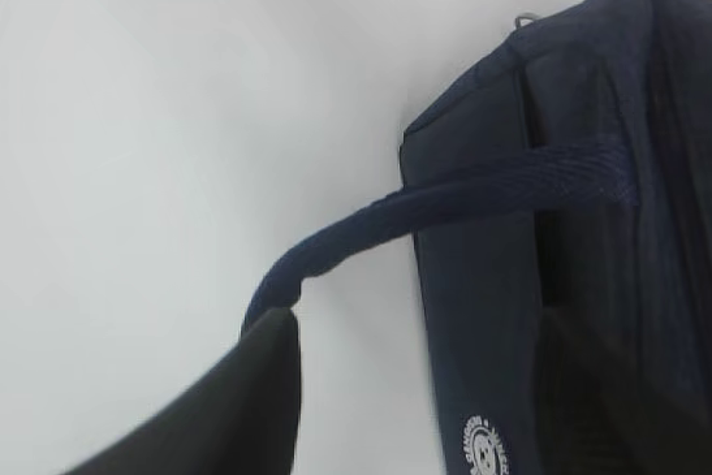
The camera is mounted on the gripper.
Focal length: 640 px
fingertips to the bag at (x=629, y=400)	45 millimetres
